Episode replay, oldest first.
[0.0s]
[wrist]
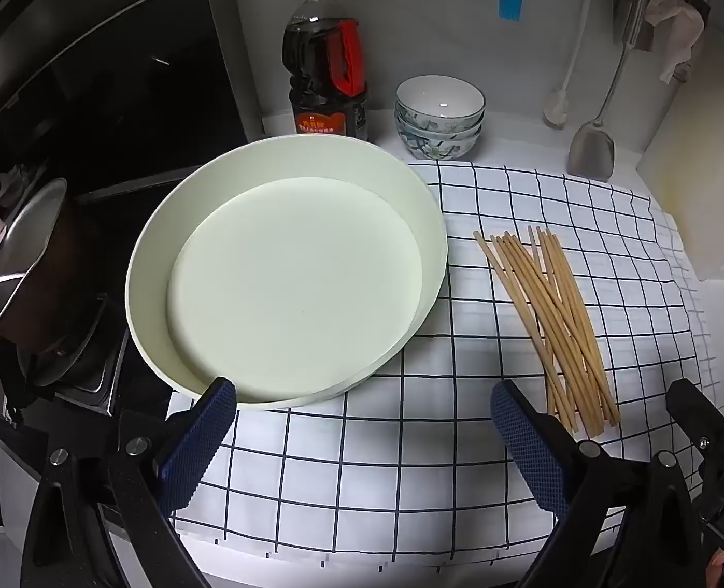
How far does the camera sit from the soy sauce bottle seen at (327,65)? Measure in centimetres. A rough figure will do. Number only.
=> 29
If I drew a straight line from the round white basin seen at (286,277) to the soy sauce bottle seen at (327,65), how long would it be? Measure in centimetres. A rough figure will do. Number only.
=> 24
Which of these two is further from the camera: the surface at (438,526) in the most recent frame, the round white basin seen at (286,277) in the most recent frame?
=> round white basin seen at (286,277) in the most recent frame
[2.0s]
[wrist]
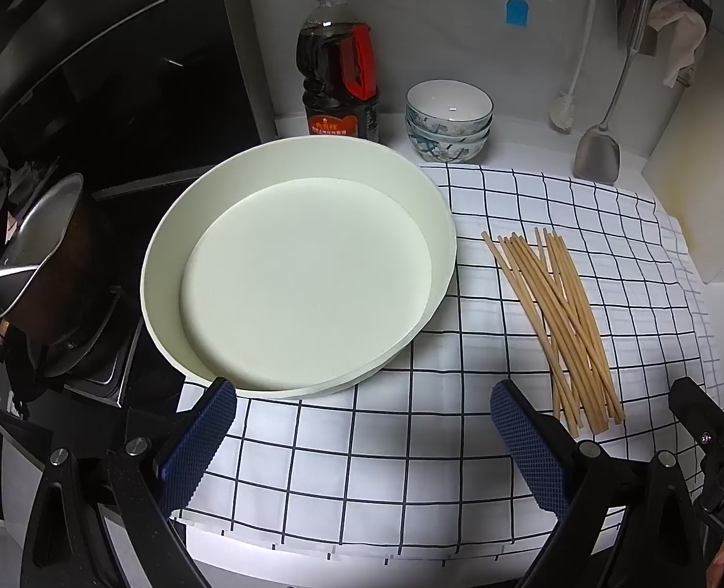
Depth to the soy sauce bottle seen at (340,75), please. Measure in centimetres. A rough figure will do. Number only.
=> 31
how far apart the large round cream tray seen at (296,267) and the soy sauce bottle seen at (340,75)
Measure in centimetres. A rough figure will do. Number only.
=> 23
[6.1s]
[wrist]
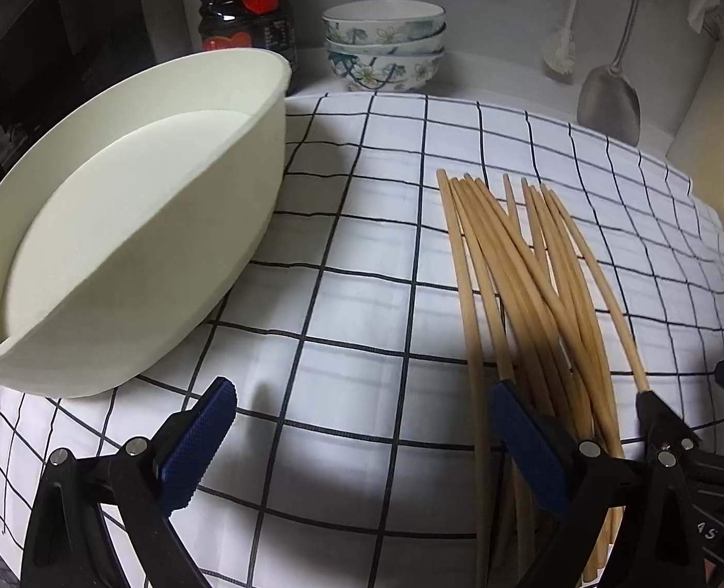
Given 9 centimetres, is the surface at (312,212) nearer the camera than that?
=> no
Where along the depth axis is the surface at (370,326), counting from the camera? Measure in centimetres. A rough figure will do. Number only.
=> 15
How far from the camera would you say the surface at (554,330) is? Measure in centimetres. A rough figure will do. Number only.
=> 14
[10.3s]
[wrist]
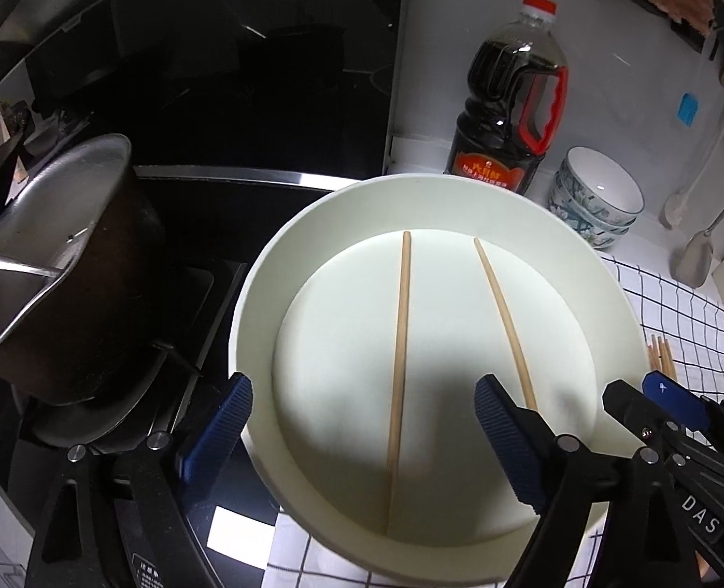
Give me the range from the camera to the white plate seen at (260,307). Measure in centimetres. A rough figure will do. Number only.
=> 20
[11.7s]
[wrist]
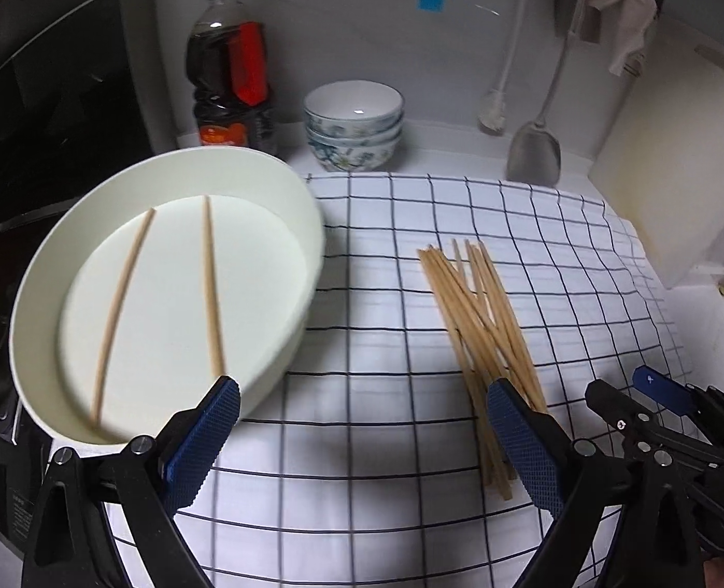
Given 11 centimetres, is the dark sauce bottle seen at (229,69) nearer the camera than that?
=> no
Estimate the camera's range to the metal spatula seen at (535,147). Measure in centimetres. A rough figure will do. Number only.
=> 35
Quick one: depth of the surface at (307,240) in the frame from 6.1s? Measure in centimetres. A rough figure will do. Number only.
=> 18
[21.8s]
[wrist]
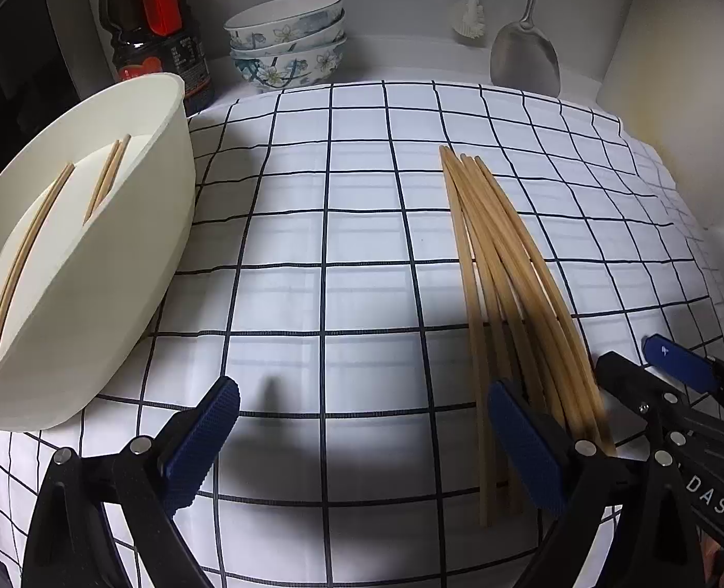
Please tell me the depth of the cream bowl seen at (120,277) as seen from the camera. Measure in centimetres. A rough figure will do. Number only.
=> 10
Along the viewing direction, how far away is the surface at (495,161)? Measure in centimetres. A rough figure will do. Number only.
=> 22
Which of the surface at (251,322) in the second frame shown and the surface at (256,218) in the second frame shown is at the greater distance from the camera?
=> surface at (256,218) in the second frame shown
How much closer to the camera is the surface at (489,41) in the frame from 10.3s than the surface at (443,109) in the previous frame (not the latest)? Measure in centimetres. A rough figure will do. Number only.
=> 20
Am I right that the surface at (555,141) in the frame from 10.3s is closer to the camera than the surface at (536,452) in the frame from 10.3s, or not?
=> no
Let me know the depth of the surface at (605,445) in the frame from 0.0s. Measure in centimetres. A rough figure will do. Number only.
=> 22
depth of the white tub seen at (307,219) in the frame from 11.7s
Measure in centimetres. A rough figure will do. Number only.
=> 24
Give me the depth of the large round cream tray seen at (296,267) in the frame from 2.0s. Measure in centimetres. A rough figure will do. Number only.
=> 31
